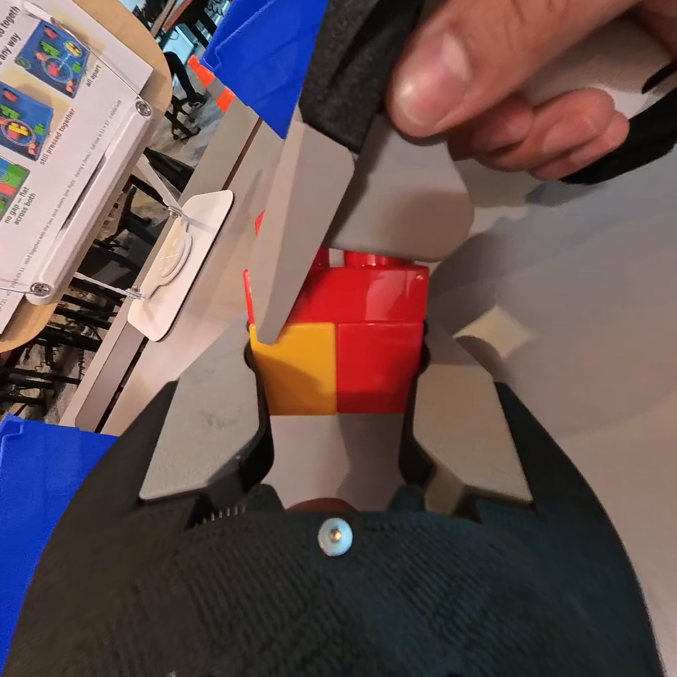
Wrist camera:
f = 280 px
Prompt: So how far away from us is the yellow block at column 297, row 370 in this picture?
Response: 4.1 inches

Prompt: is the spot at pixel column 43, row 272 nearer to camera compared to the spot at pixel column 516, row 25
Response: No

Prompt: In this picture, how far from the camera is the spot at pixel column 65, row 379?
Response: 55.3 inches

